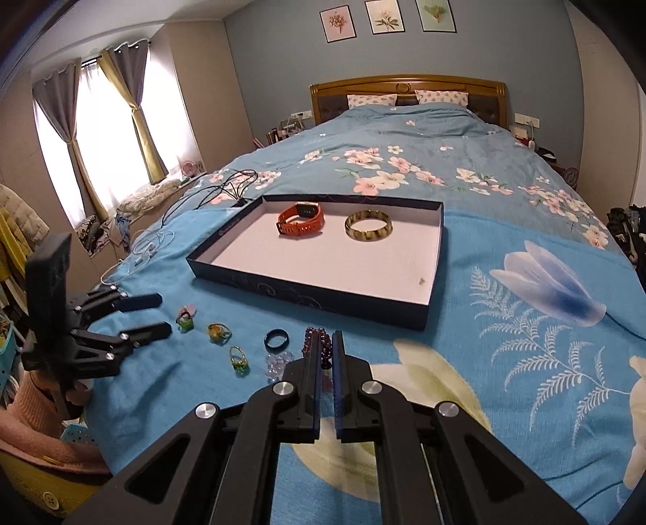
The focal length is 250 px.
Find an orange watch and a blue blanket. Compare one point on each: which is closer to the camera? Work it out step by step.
Orange watch: pixel (306, 210), depth: about 36.5 cm
Blue blanket: pixel (528, 339), depth: about 15.6 cm
Depths: 15.6 < 36.5
Answer: blue blanket
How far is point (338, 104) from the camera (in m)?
1.886
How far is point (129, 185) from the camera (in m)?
1.801
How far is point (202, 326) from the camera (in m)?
0.242
